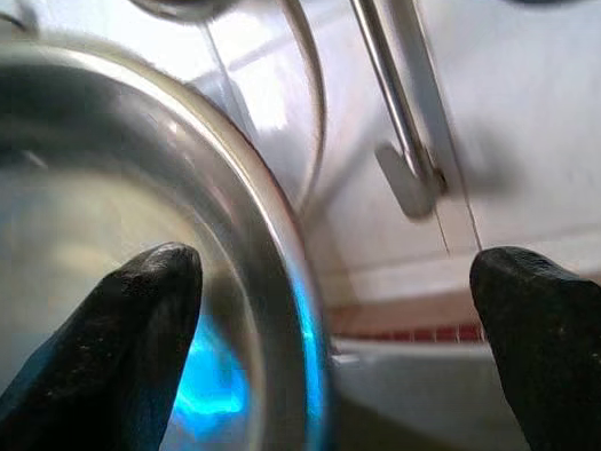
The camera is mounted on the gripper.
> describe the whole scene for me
A large shiny round metal vessel fills the left side, with a bright blue reflection near its lower edge. Behind it is a pale tiled wall with a metal rod and a thin curved line in front of it. Two dark gripper fingers come in from the lower left and right.
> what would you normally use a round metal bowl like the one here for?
It's normally used for holding, mixing or washing food.
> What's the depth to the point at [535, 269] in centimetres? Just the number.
8.4
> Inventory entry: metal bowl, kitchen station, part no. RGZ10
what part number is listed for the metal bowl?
The listed part number is RGZ10.
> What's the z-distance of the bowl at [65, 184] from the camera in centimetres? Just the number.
12.9
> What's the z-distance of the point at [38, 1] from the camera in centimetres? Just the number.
54.3
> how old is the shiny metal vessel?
Can't tell from the photo.
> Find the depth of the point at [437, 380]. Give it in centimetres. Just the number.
37.8
